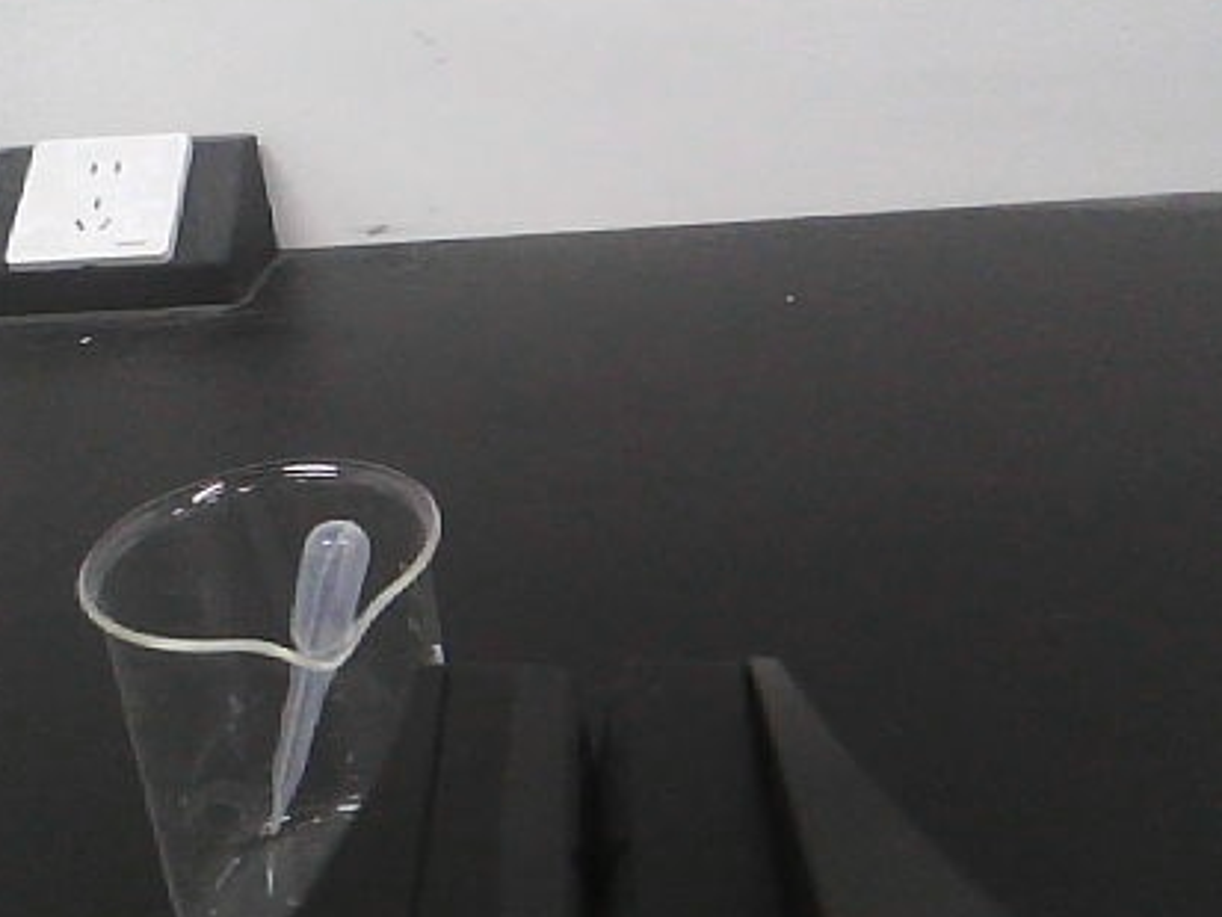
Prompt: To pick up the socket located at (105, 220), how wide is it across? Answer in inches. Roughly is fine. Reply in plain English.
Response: The true width of the socket located at (105, 220) is 3in.

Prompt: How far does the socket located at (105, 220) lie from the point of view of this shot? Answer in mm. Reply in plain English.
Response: The estimated depth of the socket located at (105, 220) from the camera is 769mm.

